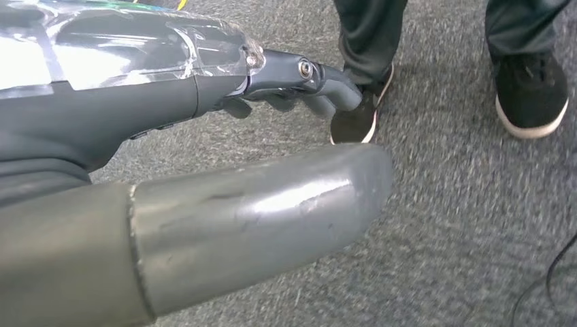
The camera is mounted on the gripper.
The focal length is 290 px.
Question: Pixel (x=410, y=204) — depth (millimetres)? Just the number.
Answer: 422

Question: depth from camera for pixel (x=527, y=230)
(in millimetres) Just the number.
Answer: 361

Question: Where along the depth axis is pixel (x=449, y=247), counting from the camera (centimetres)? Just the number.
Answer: 38.4

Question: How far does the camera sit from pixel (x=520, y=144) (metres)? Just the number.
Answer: 0.399

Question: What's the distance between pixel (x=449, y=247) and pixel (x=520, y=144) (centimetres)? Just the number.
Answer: 17.4

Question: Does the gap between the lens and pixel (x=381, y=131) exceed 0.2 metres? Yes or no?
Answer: Yes.

